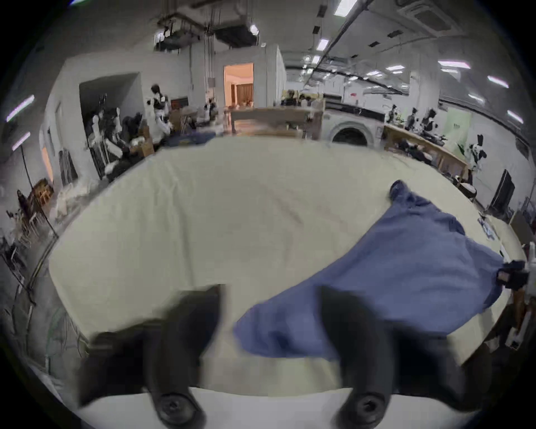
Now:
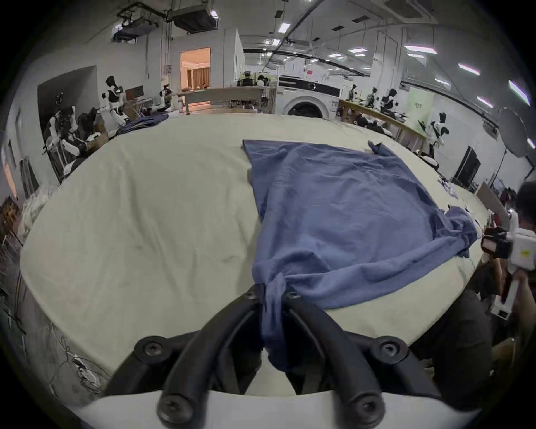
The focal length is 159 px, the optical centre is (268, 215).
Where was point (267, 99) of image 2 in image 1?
[312, 120]
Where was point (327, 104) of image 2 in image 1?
[372, 130]
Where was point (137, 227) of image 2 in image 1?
[192, 275]
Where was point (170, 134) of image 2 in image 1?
[219, 159]
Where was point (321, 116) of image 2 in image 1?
[365, 142]
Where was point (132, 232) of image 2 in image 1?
[186, 280]
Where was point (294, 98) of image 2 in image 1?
[340, 123]
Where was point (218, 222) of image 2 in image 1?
[278, 284]
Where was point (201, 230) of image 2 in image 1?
[261, 291]
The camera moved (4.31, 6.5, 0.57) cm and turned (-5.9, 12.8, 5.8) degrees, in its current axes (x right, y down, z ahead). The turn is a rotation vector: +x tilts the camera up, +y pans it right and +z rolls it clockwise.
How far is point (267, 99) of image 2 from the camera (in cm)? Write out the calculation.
Match in image 1: (312, 120)
Lens distortion: too large to triangulate
Depth ≈ 123.6 cm
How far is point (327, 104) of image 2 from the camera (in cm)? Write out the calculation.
Match in image 1: (372, 130)
Lens distortion: too large to triangulate
Depth ≈ 116.0 cm
